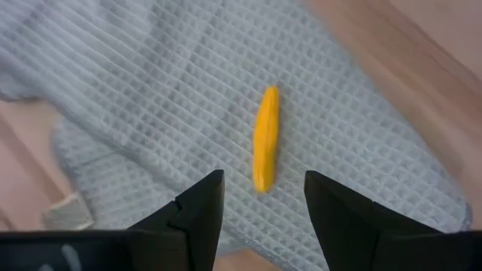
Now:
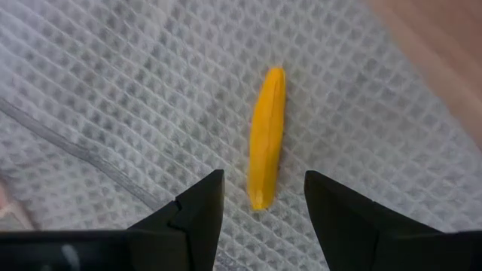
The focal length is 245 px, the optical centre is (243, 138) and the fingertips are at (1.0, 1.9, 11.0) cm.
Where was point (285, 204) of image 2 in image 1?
[282, 189]
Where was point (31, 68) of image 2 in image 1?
[95, 92]
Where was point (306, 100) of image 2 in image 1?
[295, 110]
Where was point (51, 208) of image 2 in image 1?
[103, 196]
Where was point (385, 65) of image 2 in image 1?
[352, 83]
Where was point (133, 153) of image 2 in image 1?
[166, 153]
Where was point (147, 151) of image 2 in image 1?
[177, 151]
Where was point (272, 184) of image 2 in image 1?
[271, 172]
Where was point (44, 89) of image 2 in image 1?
[105, 107]
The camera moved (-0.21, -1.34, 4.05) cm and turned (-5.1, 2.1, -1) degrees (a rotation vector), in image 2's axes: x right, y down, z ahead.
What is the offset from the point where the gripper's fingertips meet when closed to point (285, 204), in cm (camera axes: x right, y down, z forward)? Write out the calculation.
Match in image 1: (282, 189)
Lens distortion: small
Without the rotation = (282, 189) rotated by (5.1, -2.1, 1) degrees = (272, 167)
Parallax in y = 167 - 204 = -37 px
Pixels from centre = 167 - 138 = 29 px
Depth = (focal length * move down - pixels from centre * move ahead) / parallax = (245 * (-1.34) - 29 * 4.05) / (-37) = (-328.3 - 117.45) / (-37) = -445.75 / (-37) = 12.0 cm
Right of the camera = (x - centre x) * depth / focal length = (285 - 243) * 12.0 / 245 = 2.1 cm
Down from the camera = (y - centre y) * depth / focal length = (204 - 138) * 12.0 / 245 = 3.2 cm
From the fingertips = (right, down, depth) - fingertips = (2.1, 3.2, 12.0) - (1.0, 1.9, 11.0) = (1.1, 1.3, 1.0) cm
Between the fingers? maybe
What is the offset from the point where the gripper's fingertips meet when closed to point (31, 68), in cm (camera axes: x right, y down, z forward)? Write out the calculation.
Match in image 1: (95, 92)
Lens distortion: small
Without the rotation = (95, 92) rotated by (5.1, -2.1, 1) degrees = (80, 65)
Parallax in x = 80 - 31 = 49 px
Pixels from centre = 80 - 243 = -163 px
Depth = (focal length * move right - pixels from centre * move ahead) / parallax = (245 * (-0.21) - (-163) * 4.05) / 49 = (-51.45 - (-660.15)) / 49 = 608.7 / 49 = 12.4 cm
Right of the camera ≈ -10.9 cm
Down from the camera ≈ -3.6 cm
From the fingertips = (right, down, depth) - fingertips = (-10.9, -3.6, 12.4) - (1.0, 1.9, 11.0) = (-11.9, -5.5, 1.4) cm
Between the fingers? no
